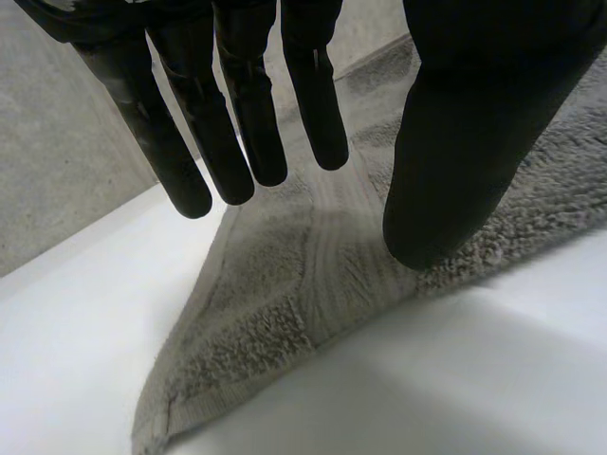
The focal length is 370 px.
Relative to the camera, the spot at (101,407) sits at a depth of 20 centimeters.
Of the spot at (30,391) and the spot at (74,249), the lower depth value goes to the spot at (30,391).
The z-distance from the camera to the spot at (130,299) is 29 centimeters.
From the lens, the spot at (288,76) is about 69 centimeters away.
